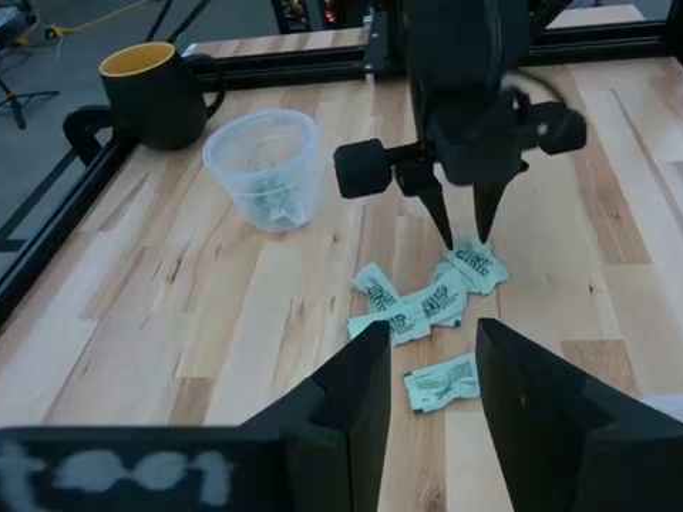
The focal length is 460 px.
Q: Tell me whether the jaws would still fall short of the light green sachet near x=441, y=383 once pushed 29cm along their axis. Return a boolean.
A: false
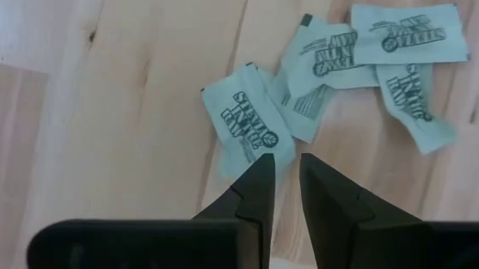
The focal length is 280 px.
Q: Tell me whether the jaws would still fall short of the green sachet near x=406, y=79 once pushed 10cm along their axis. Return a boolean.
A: false
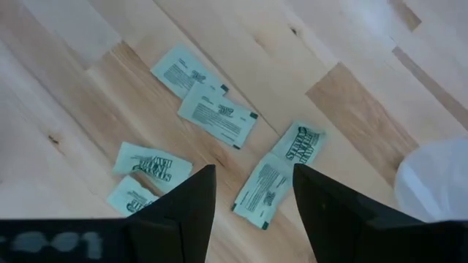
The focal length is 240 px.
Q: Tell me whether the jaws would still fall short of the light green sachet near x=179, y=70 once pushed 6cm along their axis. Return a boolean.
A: true
